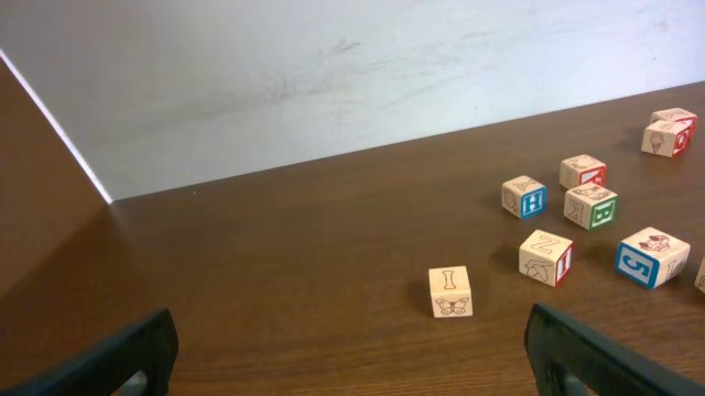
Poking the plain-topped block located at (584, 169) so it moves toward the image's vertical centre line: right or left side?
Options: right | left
right
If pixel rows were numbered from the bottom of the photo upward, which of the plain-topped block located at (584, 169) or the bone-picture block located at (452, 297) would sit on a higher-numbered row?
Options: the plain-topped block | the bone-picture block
the plain-topped block
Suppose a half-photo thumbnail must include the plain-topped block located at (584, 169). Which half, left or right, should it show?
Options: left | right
right
